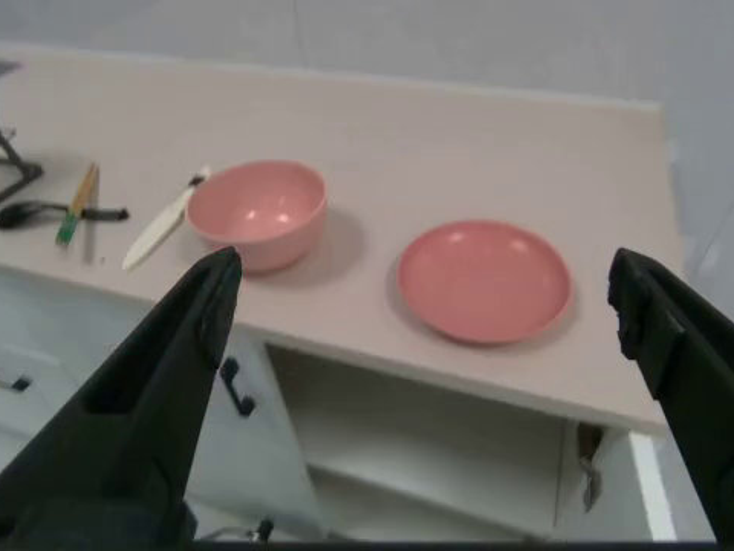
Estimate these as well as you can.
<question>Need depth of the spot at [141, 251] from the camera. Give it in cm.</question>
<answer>~57.7 centimetres.</answer>
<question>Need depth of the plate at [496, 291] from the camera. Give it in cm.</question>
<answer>~49.9 centimetres.</answer>
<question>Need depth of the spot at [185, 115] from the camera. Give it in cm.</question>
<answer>~82.5 centimetres.</answer>
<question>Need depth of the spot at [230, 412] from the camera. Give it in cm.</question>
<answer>~68.9 centimetres.</answer>
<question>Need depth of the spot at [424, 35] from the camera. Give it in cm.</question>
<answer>~81.9 centimetres.</answer>
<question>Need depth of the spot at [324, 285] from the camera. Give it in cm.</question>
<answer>~52.3 centimetres.</answer>
